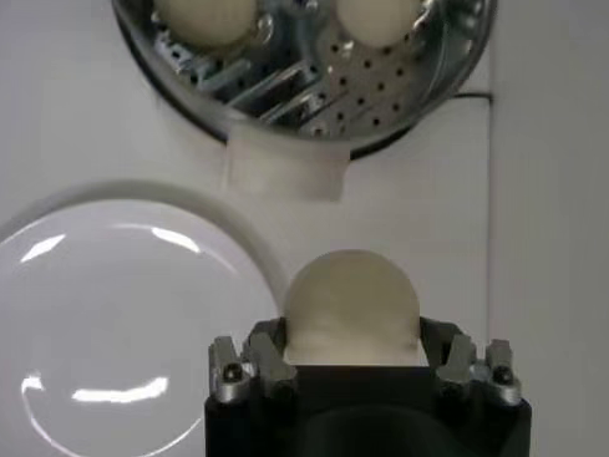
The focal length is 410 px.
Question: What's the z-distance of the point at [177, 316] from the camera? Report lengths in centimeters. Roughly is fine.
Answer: 44

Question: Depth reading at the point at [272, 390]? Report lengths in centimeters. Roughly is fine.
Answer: 14

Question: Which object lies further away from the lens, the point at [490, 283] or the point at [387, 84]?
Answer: point at [490, 283]

